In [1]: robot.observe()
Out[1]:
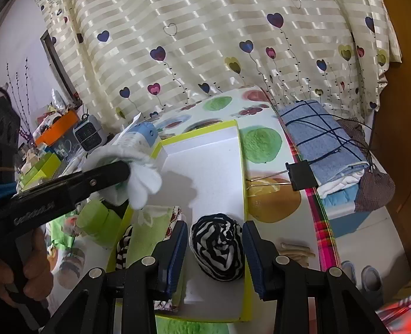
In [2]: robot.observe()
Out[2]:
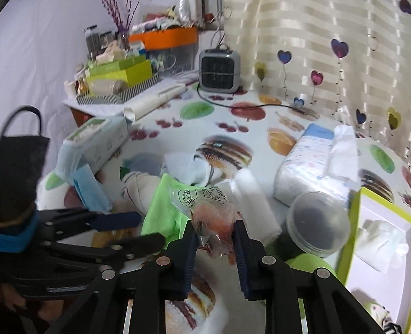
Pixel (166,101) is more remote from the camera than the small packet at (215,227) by 364 mm.
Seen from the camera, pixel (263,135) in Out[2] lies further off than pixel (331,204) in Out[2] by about 191 mm.
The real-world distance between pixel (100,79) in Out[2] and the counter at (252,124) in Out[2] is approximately 542 mm.
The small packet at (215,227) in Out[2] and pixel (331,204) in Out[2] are 129 mm apart.
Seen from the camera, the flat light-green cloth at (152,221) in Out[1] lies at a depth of 174 mm.
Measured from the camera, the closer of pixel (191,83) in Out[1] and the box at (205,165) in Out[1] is the box at (205,165) in Out[1].
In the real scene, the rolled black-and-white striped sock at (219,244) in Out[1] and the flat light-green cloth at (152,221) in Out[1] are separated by 73 mm, point to point.
